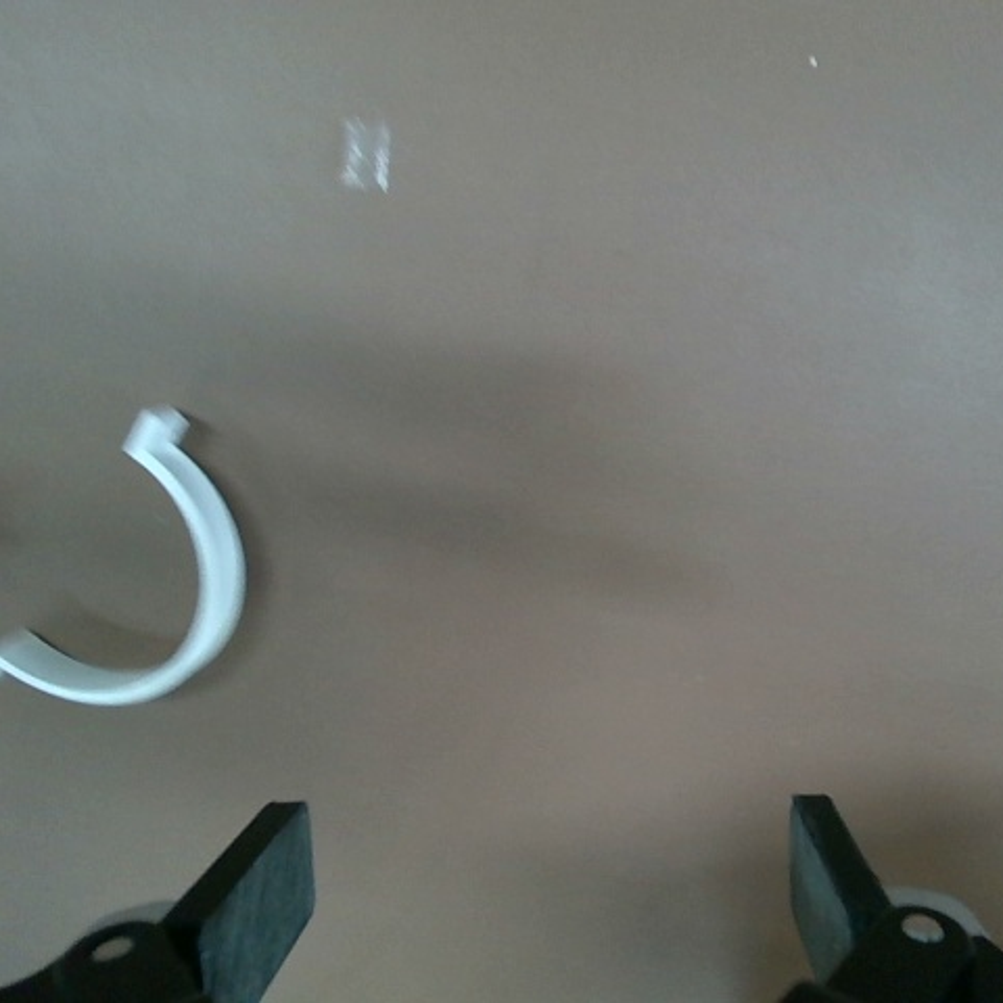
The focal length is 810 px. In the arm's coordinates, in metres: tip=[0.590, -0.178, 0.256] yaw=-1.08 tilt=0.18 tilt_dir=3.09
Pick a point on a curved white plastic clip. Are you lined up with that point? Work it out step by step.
Curved white plastic clip: at (220, 579)
Spot straight below the gripper: (633, 508)
Gap right in the picture ≈ -0.222 m
Gap up in the picture ≈ -0.036 m
Picture right, in the arm's axes = (cos(yaw), sin(yaw)) = (cos(-1.08), sin(-1.08)) = (0.471, -0.882)
Picture up, in the arm's axes = (-sin(yaw), cos(yaw)) = (0.882, 0.471)
Move = gap right × picture right + gap up × picture up = -0.222 × (0.471, -0.882) + (-0.036) × (0.882, 0.471) = (-0.136, 0.179) m
Target = tip + move = (0.590, -0.178) + (-0.136, 0.179) = (0.454, 0.001) m
Length of the move = √((-0.136)² + 0.179²) = 0.225 m
Lined up (within 0.02 m)? 0.225 ≥ 0.02, so no
